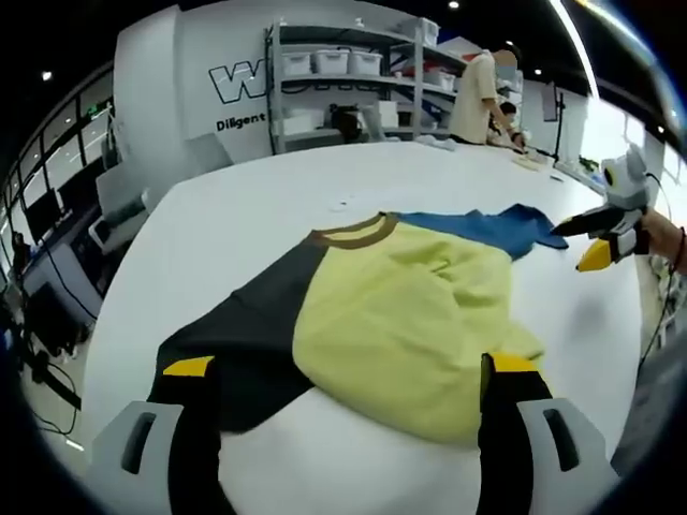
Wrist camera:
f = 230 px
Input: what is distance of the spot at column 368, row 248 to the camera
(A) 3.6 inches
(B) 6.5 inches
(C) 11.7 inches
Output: (C) 11.7 inches
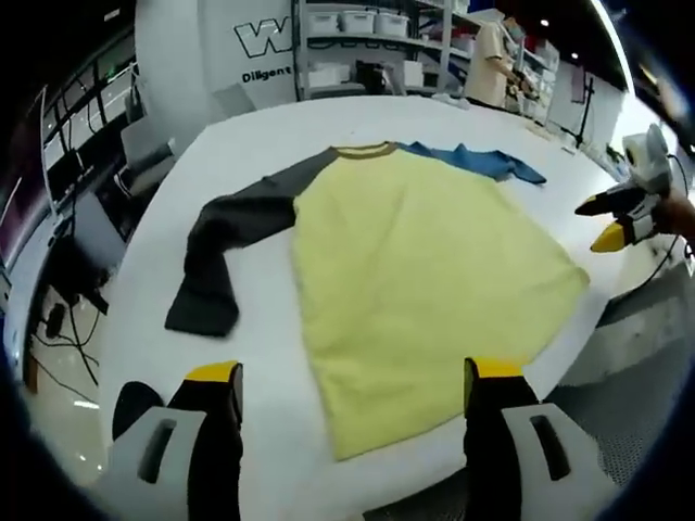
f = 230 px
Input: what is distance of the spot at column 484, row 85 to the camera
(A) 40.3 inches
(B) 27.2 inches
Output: (A) 40.3 inches
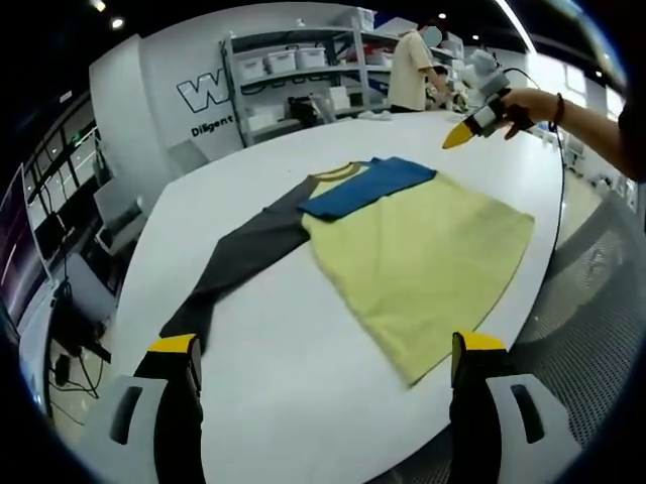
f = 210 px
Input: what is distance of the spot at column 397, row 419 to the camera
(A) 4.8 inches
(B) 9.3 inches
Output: (A) 4.8 inches
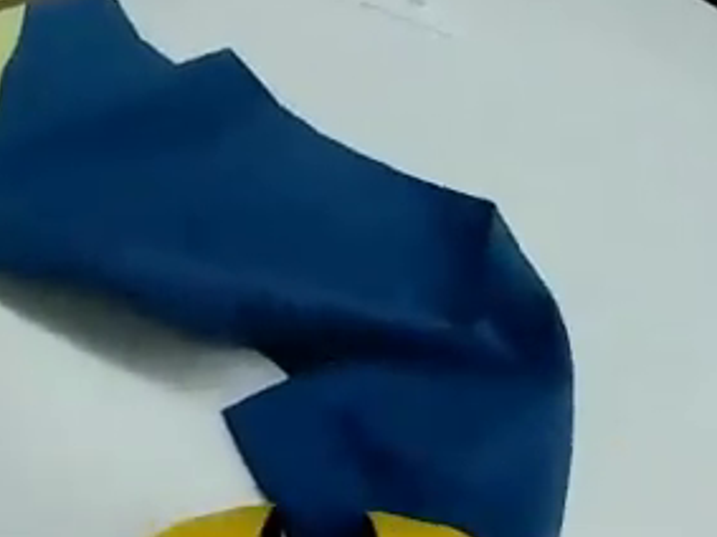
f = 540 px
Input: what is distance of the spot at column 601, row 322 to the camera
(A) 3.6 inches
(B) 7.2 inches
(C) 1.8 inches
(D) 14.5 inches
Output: (B) 7.2 inches
